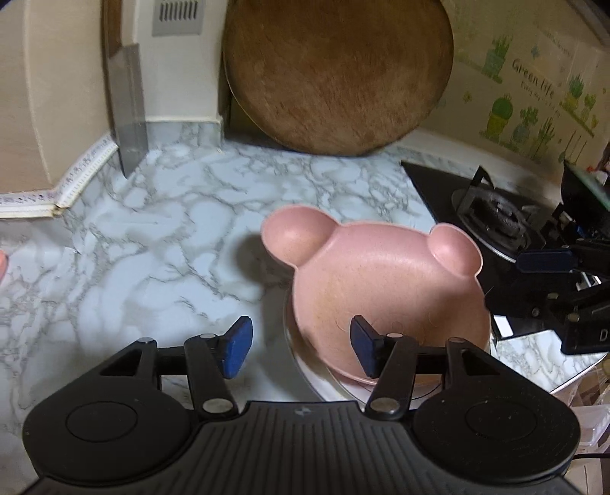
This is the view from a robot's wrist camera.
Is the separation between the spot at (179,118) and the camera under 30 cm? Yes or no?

no

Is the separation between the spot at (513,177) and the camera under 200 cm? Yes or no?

yes

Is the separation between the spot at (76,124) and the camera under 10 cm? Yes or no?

no

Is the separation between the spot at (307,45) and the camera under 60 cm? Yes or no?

yes

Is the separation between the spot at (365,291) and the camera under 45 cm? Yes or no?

yes

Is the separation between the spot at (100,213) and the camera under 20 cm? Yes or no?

no

